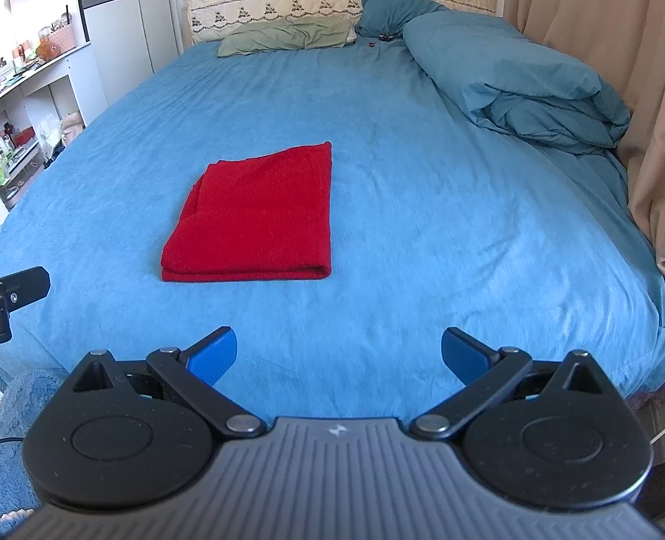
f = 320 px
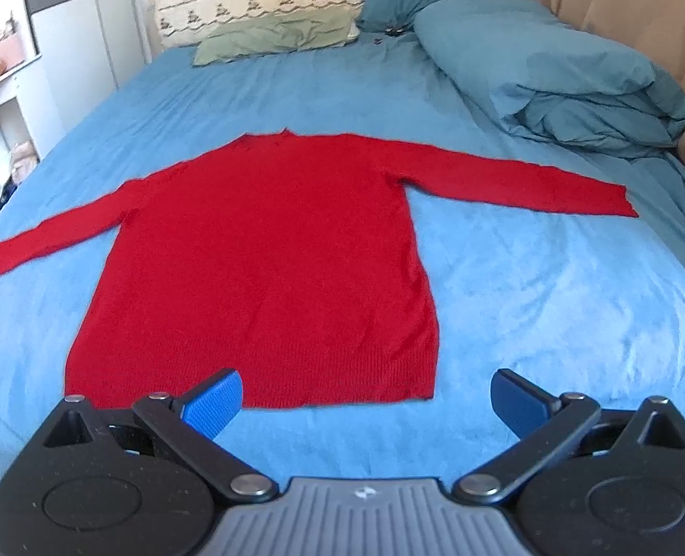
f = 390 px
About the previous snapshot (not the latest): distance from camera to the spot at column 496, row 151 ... 60 centimeters.
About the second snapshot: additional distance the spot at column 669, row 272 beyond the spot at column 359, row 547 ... 39 centimeters.
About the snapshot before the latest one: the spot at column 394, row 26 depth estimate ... 123 centimeters.
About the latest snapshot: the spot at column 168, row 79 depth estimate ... 131 centimeters.
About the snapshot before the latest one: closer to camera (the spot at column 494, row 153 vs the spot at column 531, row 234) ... The spot at column 531, row 234.
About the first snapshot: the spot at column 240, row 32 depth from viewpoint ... 129 centimeters.
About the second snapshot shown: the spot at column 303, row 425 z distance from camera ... 35 centimeters.
